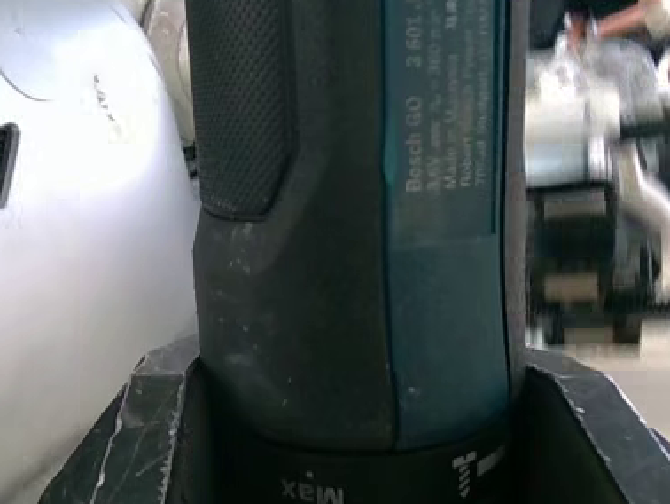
Which is nearer to the camera, would you say: pixel [70, 146] or pixel [282, 318]? Answer in a sentence. Pixel [282, 318] is the nearer one.
Judging from the image, how far is pixel [70, 146] from pixel [396, 306]? No need to be exact. Tell me briefly. ~136 millimetres
From the camera, how far is pixel [396, 306]? No need to be exact. Tell me briefly. Roughly 68 millimetres from the viewpoint.
